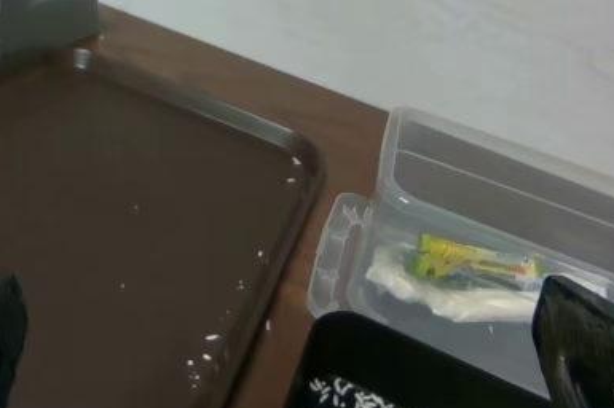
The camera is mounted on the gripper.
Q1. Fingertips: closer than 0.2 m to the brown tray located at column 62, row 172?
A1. No.

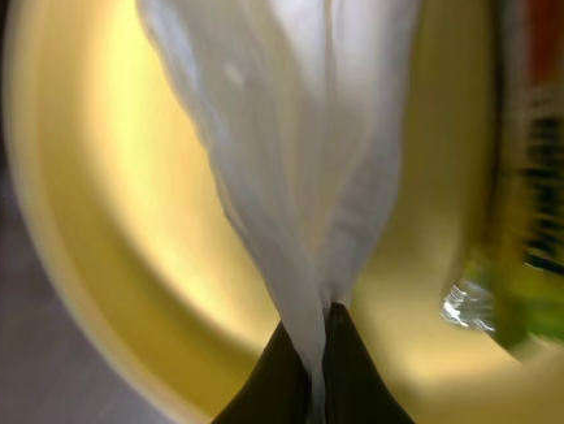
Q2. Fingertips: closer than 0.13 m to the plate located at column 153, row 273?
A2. Yes.

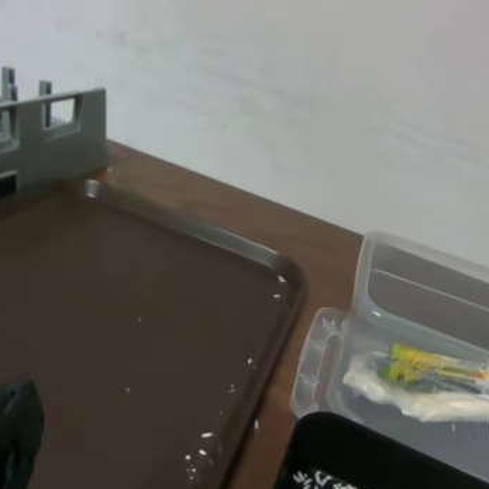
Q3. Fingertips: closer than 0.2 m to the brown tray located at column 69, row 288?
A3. No.

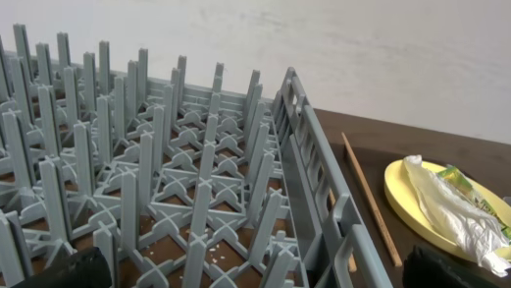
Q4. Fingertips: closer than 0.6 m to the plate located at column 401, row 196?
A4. Yes.

